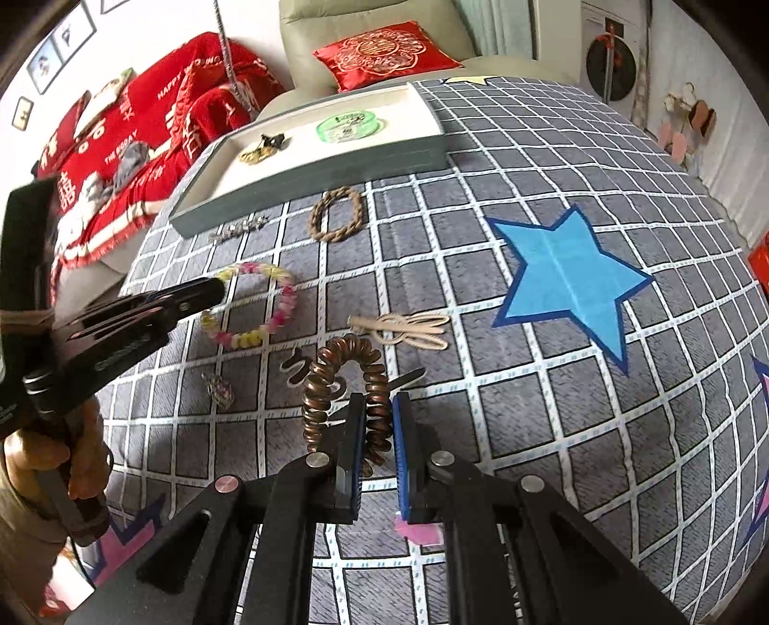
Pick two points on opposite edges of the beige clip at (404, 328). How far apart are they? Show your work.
True size: about 5.5 cm
Opposite edges: (348, 326), (445, 331)
Apparent size = sqrt((445 - 348)^2 + (331 - 326)^2) = 97 px
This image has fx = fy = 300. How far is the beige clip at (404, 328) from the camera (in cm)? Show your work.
Distance from the camera = focal length * true size / apparent size = 300 * 5.5 / 97 = 17.0 cm
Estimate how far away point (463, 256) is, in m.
0.180
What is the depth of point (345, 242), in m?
0.208
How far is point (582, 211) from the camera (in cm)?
18.0
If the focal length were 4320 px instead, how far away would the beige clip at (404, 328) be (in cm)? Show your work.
Distance from the camera = focal length * true size / apparent size = 4320 * 5.5 / 97 = 244.9 cm
